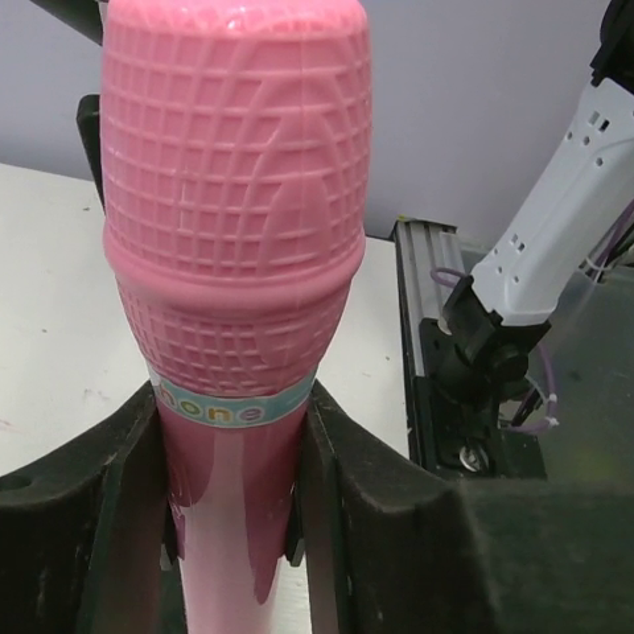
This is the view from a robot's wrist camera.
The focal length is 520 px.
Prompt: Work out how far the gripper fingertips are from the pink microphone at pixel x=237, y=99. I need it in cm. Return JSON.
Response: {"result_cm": 9.6}

